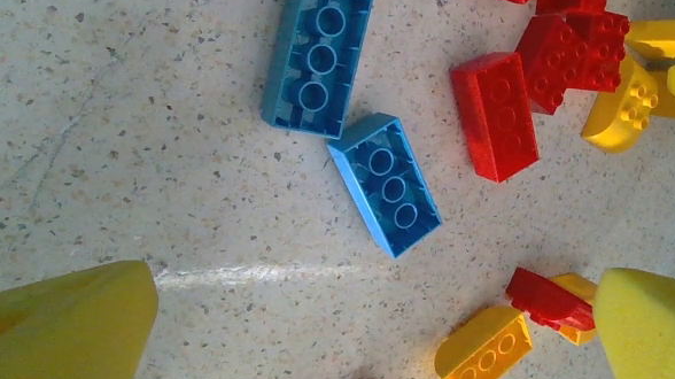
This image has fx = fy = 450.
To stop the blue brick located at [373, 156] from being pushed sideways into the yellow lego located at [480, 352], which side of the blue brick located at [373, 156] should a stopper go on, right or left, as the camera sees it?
Right.
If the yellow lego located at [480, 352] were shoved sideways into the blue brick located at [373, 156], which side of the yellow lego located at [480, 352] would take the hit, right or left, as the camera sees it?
Left.
